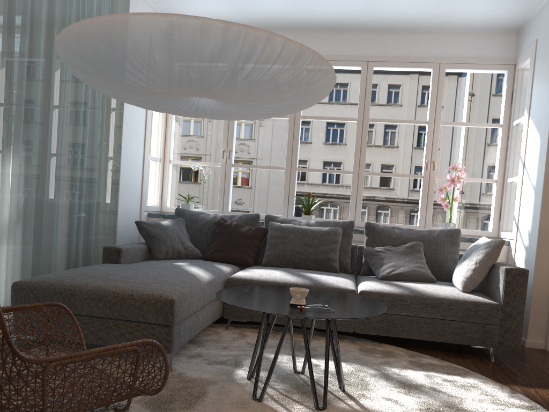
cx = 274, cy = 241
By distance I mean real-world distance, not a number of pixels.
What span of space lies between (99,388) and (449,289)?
2.71 metres

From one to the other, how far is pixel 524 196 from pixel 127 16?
348 cm

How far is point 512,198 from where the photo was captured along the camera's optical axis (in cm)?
2481

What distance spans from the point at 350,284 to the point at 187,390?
1.62 meters

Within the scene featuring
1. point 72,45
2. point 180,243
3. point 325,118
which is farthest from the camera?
point 325,118

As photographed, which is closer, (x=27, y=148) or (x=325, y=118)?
(x=27, y=148)

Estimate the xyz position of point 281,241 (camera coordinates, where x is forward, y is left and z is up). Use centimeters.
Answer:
(409, -6, 0)

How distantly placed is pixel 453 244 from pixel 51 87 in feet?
10.9

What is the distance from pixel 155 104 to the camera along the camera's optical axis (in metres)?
2.65

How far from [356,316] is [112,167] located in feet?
9.24

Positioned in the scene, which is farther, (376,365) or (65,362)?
(376,365)

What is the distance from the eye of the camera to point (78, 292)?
8.48ft

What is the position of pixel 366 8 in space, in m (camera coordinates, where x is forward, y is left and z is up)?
(4.26, -0.83, 2.09)

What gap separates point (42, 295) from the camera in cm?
261

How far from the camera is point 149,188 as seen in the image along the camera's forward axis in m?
36.7

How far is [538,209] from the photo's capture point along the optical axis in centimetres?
369

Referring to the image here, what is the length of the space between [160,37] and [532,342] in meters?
3.44

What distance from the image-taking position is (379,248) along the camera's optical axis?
4012mm

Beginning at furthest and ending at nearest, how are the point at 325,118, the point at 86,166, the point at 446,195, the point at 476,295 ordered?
the point at 446,195, the point at 325,118, the point at 86,166, the point at 476,295

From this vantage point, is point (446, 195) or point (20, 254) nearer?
point (20, 254)

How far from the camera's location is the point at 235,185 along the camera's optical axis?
62641mm

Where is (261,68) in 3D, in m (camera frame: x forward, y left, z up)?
(2.09, 0.06, 0.76)

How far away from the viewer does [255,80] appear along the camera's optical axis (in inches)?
85.4
